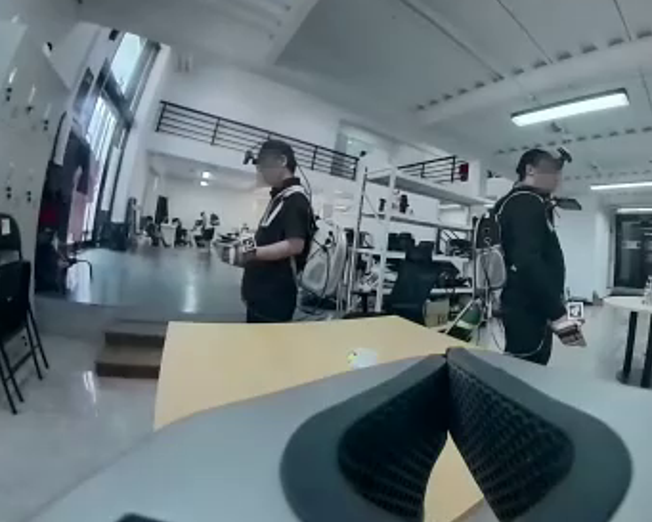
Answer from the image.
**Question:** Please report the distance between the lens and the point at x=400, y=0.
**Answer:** Approximately 1.52 meters.

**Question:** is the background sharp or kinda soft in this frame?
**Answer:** It's fairly soft, with little fine detail in the background.

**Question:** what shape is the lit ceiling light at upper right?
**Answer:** long thin rectangle

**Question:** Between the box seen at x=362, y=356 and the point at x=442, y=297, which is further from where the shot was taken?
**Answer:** The point at x=442, y=297.

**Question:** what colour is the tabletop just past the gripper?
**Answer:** It's a pale yellow-tan.

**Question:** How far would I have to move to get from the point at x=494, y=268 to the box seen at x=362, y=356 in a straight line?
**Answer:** Approximately 0.73 meters.

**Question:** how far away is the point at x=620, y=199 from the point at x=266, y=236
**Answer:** Approximately 5.82 meters.

